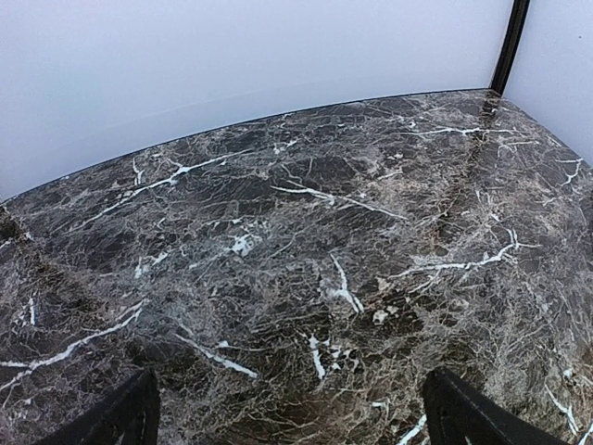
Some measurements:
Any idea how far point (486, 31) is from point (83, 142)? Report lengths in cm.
Roughly 87.7 cm.
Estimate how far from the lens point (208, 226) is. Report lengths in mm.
Roughly 355 mm.
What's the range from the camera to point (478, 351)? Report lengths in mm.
Roughly 246 mm.
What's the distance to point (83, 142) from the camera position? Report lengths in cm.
Roughly 43.7 cm.
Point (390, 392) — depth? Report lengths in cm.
Roughly 23.1 cm.
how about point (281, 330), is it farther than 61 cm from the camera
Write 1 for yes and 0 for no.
0
